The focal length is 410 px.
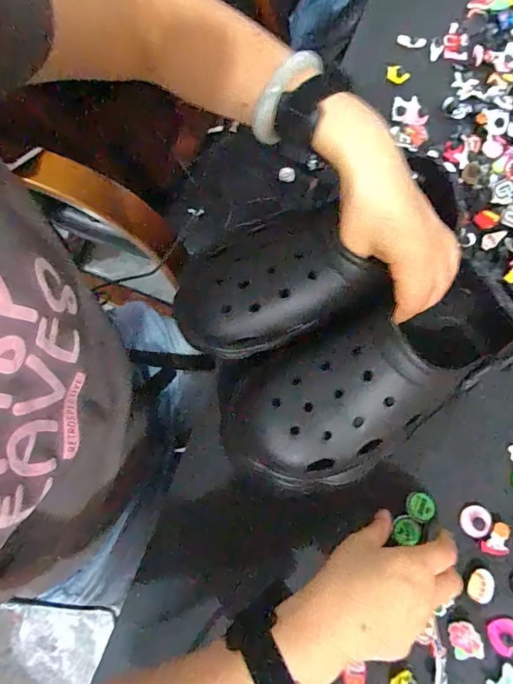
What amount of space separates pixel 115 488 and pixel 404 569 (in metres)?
0.280

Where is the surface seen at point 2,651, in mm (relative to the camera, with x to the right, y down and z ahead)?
(-574, 698, 938)

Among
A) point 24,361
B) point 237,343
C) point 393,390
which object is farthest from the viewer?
point 237,343

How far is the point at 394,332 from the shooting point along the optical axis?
0.313m

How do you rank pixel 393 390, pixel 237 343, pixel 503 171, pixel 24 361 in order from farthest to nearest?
1. pixel 503 171
2. pixel 237 343
3. pixel 393 390
4. pixel 24 361

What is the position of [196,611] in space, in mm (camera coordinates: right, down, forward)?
(-53, 236, 365)

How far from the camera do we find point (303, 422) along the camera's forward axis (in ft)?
1.067

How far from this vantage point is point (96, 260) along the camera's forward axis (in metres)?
0.356

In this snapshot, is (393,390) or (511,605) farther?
(511,605)

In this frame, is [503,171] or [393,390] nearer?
[393,390]

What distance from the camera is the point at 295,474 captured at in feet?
1.082

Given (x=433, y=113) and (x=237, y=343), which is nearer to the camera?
(x=237, y=343)

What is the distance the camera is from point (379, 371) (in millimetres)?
315

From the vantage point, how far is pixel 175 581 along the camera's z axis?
1.255 feet

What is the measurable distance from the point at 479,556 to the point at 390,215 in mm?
309

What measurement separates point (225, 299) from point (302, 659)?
0.261m

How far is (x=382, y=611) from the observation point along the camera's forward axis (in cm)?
28.2

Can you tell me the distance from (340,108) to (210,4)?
125 millimetres

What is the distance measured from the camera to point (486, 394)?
16.01 inches

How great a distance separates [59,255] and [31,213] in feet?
0.139

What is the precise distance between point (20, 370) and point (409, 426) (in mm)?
293

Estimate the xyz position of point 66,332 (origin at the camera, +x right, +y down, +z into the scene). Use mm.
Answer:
(-156, -8, 338)

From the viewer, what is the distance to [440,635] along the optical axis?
355 millimetres
